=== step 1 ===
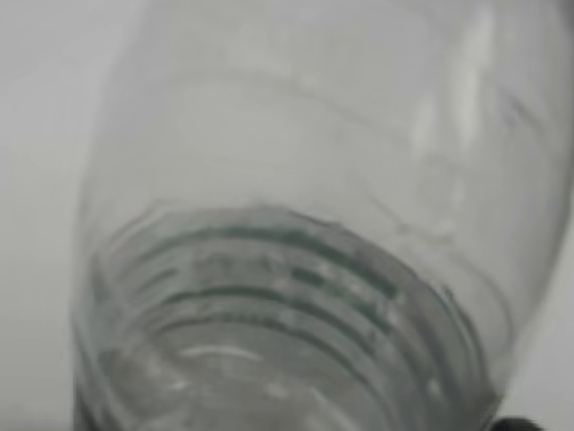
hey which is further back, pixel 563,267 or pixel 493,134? pixel 493,134
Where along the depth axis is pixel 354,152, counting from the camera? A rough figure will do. roughly 293 millimetres
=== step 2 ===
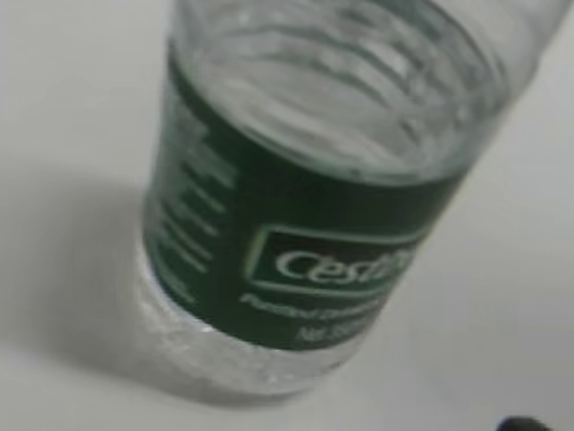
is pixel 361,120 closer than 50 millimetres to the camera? no
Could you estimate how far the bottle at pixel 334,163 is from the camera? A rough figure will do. roughly 117 millimetres
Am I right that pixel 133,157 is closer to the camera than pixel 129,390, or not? no
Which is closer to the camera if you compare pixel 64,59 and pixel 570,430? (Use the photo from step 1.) pixel 570,430
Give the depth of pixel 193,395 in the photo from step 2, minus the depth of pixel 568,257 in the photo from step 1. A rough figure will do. -91 millimetres
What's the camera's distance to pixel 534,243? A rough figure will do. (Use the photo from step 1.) roughly 267 millimetres
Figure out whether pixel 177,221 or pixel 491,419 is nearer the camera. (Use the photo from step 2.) pixel 177,221
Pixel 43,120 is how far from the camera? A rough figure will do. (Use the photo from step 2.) roughly 215 millimetres
